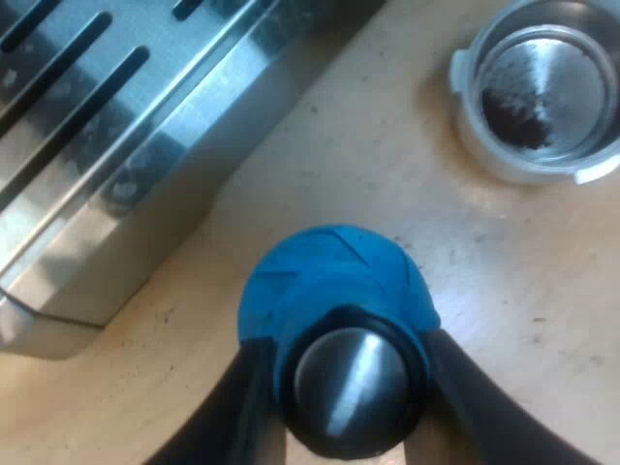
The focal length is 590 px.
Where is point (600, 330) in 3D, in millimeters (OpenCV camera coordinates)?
(105, 31, 221)

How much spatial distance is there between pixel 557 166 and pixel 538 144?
16 mm

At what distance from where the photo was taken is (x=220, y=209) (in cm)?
22.4

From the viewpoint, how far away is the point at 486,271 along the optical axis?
222 mm

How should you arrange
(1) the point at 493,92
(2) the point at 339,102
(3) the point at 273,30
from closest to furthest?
(3) the point at 273,30, (1) the point at 493,92, (2) the point at 339,102

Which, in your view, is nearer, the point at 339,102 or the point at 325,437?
the point at 325,437

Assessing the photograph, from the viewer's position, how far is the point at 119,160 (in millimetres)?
170

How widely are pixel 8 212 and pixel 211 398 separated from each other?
11.1 centimetres

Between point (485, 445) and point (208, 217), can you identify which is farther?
point (208, 217)

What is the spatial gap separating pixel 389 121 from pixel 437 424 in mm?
161

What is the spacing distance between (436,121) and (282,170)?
0.202 ft

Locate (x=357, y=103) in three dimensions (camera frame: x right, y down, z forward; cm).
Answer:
(1.5, -5.5, 22.6)

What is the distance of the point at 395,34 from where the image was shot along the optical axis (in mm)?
227

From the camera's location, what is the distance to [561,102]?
0.204m

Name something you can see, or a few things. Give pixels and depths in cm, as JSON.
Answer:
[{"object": "blue tamper", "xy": [334, 276], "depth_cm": 12.4}, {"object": "metal holder", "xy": [542, 92], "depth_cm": 20.4}]

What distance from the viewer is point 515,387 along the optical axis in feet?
0.722

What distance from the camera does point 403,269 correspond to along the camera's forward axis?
0.473 ft

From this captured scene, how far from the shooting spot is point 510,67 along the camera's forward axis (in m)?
0.205
